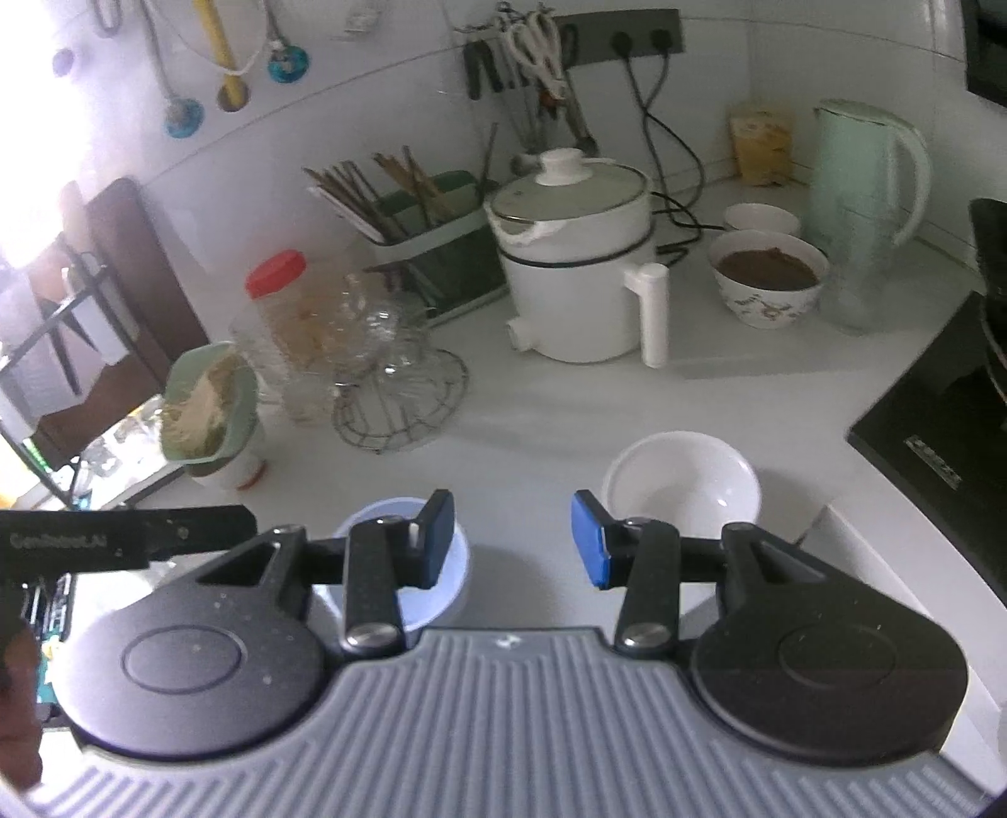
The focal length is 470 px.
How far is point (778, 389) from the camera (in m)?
0.43
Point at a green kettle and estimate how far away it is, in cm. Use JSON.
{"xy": [861, 137], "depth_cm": 40.6}
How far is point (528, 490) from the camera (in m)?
0.41
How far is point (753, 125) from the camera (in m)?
0.73
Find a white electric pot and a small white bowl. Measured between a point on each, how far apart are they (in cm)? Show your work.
White electric pot: at (571, 228), depth ≈ 40.0 cm
Small white bowl: at (749, 214), depth ≈ 58.7 cm
Difference in the image plane ≈ 31.4 cm
Depth difference = 58.7 - 40.0 = 18.7 cm
Total distance = √(difference in the image plane² + depth difference²) = √(31.4² + 18.7²) = 36.5 cm
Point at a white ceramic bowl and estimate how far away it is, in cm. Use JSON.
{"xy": [690, 481], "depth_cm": 37.2}
